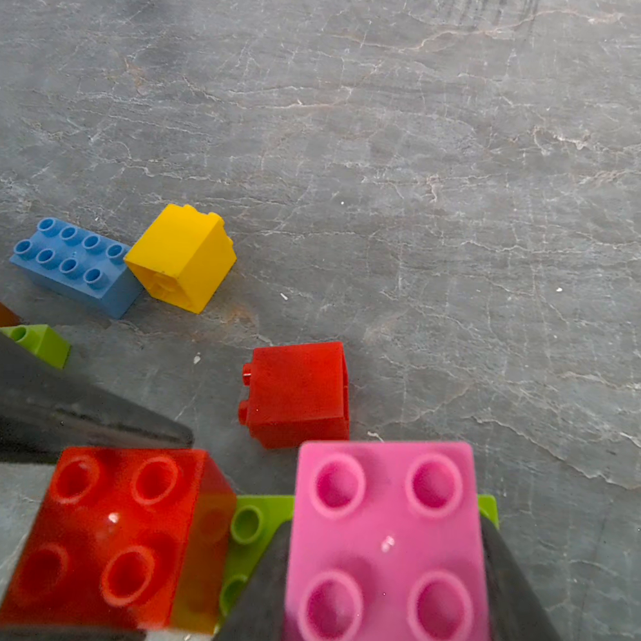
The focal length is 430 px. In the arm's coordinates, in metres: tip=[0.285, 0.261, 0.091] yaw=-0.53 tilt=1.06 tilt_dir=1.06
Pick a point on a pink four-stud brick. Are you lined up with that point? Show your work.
Pink four-stud brick: pixel (385, 559)
Going straight down, the gripper lands at: (385, 541)
Error right in the picture ≈ 0.001 m
Error up in the picture ≈ -0.006 m
Picture right, in the arm's axes = (cos(yaw), sin(yaw)) = (cos(-0.53), sin(-0.53)) = (0.863, -0.506)
Picture up, in the arm's axes = (-sin(yaw), cos(yaw)) = (0.506, 0.863)
Move = error right × picture right + error up × picture up = 0.001 × (0.863, -0.506) + (-0.006) × (0.506, 0.863) = (-0.002, -0.006) m
New position = tip + move = (0.285, 0.261) + (-0.002, -0.006) = (0.283, 0.255) m
Length of the move = √((-0.002)² + (-0.006)²) = 0.006 m
Lined up (within 0.02 m)? 0.006 < 0.02, so yes
